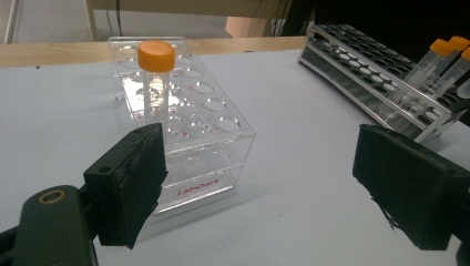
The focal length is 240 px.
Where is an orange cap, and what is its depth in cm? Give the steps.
Pixel: (155, 51)
Endpoints: (138, 56), (174, 56)
Apparent size = 174 − 138 = 36 px
True size ≈ 2.0 cm
Distance = focal length × true size ÷ apparent size = 240 × 2.0 ÷ 36 = 13.3 cm
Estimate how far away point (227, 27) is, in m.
2.274
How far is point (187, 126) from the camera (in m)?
0.169
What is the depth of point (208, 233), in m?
0.189
